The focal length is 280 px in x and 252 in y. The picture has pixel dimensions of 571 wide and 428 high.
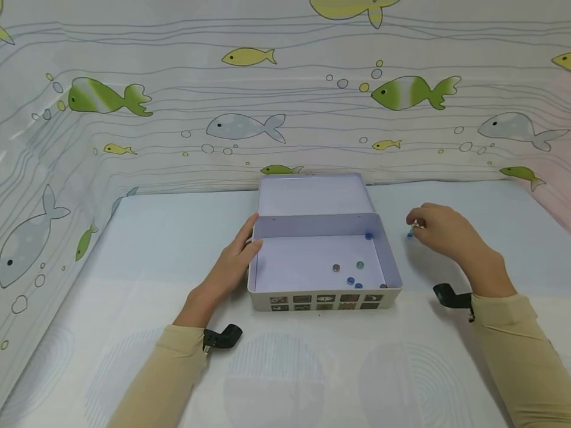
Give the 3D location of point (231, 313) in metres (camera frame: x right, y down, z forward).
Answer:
(-0.092, 0.189, 0.478)

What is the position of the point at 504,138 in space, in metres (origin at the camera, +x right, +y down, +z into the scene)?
(0.500, -0.192, 0.637)

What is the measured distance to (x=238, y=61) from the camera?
18.89 inches

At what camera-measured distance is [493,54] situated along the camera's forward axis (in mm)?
504

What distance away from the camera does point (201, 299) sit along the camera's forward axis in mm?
426

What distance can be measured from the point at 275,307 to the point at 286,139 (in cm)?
38.5

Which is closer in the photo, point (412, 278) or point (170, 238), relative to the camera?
point (412, 278)

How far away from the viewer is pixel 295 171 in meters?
0.69

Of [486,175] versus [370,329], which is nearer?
[370,329]

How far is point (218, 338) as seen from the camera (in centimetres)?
41.3

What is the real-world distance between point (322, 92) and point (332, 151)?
5.81 inches

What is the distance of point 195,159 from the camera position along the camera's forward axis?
25.26 inches

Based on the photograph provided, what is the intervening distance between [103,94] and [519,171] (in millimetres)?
928

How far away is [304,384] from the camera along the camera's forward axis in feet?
1.33

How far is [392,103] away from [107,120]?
0.56 m

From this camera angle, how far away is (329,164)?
0.66 meters

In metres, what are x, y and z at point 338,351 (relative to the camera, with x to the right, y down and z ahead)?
(0.083, 0.238, 0.434)

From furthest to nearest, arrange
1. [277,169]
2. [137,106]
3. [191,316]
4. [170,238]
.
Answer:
[277,169] > [170,238] > [137,106] > [191,316]

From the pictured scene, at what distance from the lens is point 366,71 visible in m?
0.51

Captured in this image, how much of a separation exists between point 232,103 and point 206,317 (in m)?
0.43

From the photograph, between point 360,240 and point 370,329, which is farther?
point 360,240

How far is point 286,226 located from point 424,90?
40.2cm

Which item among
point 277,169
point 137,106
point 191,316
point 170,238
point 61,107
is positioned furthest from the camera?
point 277,169
